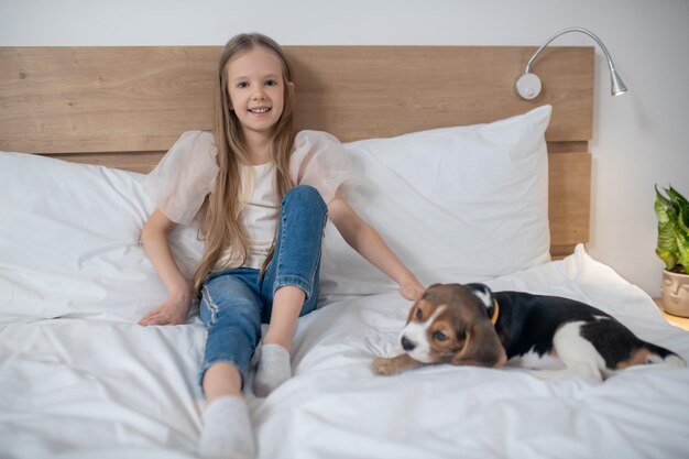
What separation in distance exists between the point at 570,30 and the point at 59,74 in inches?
55.8

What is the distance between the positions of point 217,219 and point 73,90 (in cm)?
58

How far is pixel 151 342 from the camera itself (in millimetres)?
965

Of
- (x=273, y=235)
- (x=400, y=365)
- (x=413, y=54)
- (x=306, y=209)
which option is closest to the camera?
(x=400, y=365)

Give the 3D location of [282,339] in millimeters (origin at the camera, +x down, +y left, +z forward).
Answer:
(202, 114, 942)

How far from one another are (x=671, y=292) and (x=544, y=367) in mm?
950

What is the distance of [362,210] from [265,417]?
2.36 ft

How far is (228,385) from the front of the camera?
0.78m

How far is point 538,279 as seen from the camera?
4.43ft

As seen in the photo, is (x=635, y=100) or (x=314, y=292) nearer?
(x=314, y=292)

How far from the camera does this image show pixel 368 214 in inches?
53.8

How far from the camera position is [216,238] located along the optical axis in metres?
1.24

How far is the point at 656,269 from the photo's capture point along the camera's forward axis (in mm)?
1787

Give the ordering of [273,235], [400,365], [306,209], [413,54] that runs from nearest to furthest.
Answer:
[400,365]
[306,209]
[273,235]
[413,54]

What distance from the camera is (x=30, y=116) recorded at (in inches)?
54.8

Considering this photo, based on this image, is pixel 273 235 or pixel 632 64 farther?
pixel 632 64

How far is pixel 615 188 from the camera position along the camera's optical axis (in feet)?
5.66

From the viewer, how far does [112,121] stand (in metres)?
1.43

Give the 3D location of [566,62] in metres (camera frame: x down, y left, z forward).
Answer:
(-0.52, -0.69, 1.60)

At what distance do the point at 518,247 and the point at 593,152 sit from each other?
536 mm

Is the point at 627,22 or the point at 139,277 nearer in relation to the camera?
the point at 139,277

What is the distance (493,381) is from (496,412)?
77mm

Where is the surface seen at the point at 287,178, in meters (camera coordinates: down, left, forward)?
(-0.13, 0.14, 1.31)
